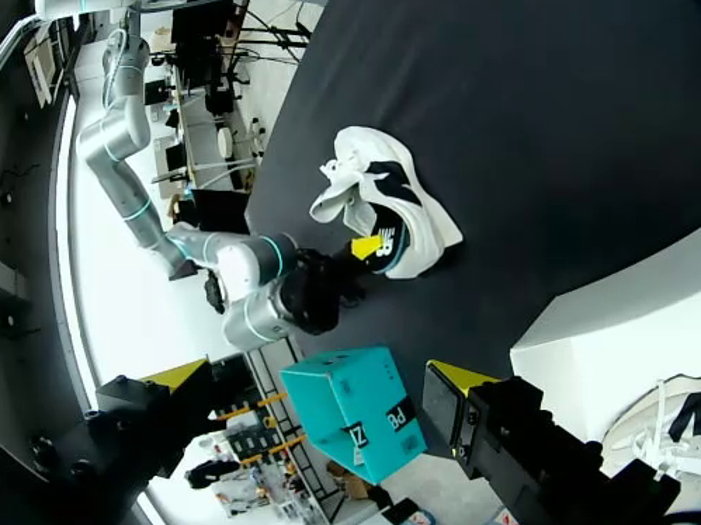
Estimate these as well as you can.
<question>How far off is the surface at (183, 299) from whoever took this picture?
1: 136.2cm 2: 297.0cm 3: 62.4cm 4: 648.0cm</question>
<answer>2</answer>
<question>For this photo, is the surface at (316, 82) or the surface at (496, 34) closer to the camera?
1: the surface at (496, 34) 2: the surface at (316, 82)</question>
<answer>1</answer>
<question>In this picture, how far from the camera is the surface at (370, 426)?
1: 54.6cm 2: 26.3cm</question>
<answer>1</answer>
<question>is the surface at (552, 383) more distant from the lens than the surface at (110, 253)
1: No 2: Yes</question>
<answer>1</answer>
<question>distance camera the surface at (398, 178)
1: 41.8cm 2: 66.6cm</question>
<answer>1</answer>
